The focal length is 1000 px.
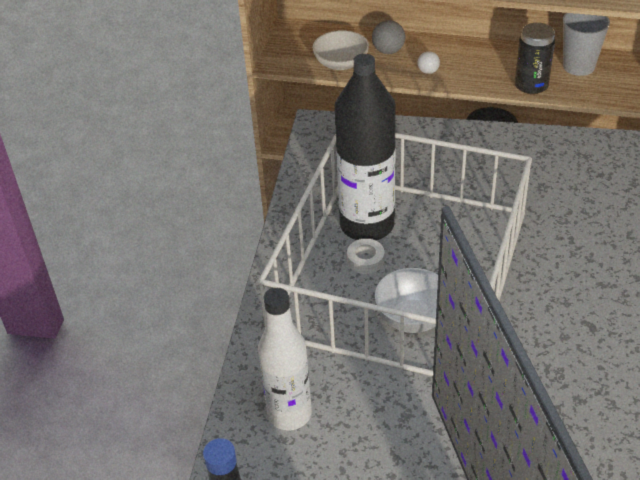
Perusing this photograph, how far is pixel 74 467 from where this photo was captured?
6.886ft

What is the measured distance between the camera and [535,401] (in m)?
0.84

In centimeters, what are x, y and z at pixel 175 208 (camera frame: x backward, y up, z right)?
(-265.6, 8.3, -38.3)

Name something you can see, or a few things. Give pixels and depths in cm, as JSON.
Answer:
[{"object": "bowl", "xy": [408, 297], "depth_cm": 147.5}]

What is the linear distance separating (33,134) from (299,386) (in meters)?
1.89

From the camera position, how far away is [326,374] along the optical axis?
4.562 ft

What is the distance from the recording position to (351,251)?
1532 millimetres

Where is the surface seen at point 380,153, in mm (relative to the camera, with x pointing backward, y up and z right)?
(-1453, 125, 88)

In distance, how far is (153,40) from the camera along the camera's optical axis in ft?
10.61

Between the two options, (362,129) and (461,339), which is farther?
(362,129)

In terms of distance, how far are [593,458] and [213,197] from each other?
1.59 meters

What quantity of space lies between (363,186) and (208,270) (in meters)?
1.06

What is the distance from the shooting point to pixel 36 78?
3111 mm

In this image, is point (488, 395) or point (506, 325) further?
point (488, 395)

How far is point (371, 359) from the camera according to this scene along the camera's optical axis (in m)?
1.40

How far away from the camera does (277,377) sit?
1249 mm

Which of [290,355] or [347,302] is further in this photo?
[347,302]

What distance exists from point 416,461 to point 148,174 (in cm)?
165.7
